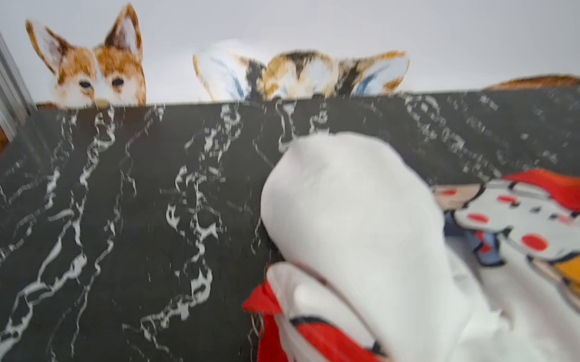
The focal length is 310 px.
<question>What's the depth of the point at 520,222 in this frame? Reply in plain English.</question>
<answer>230 mm.</answer>
<question>Is it more than 1000 mm from the camera to the point at 312,33? (yes/no)</question>
<answer>no</answer>
<question>Which would the camera see as farther away: the point at 117,191 or the point at 280,2? Reply in plain English.</question>
<answer>the point at 280,2</answer>
<question>The point at 108,129 is how far from the camera? Reply in plain English.</question>
<answer>The point at 108,129 sits about 348 mm away.</answer>
<question>More than 860 mm between the camera and the point at 412,140? (yes/no)</question>
<answer>no</answer>
